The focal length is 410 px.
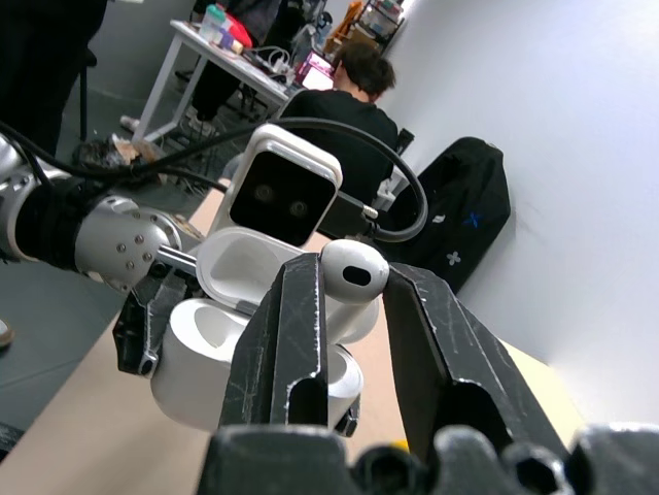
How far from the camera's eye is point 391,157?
0.269 metres

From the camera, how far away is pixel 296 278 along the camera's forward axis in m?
0.082

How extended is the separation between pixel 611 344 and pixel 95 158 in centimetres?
188.7

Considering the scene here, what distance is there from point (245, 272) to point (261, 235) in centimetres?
1.6

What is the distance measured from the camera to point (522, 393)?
6.0 centimetres

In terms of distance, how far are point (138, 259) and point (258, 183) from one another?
0.379 feet

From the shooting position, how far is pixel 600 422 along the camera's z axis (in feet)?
2.287

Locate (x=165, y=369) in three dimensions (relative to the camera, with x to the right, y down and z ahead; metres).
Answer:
(-0.046, 0.036, 0.118)

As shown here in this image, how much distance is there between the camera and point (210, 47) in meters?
1.715

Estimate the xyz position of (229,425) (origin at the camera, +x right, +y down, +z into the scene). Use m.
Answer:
(-0.013, 0.025, 0.058)

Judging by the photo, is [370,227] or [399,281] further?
[370,227]

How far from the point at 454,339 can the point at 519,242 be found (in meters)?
1.192

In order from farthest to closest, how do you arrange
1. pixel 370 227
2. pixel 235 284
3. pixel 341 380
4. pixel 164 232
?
pixel 164 232 → pixel 370 227 → pixel 235 284 → pixel 341 380

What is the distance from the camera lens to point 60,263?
0.263 meters

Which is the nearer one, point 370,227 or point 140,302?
point 140,302

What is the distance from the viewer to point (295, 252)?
0.172 meters

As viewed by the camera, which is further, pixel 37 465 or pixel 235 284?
pixel 37 465

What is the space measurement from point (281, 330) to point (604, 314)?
0.925 meters

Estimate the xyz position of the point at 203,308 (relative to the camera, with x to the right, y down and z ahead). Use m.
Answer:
(-0.042, 0.022, 0.141)

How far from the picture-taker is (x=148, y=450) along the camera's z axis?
275 millimetres

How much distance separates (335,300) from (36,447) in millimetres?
242

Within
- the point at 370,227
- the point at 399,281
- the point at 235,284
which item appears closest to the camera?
the point at 399,281

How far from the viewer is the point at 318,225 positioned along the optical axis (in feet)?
0.642
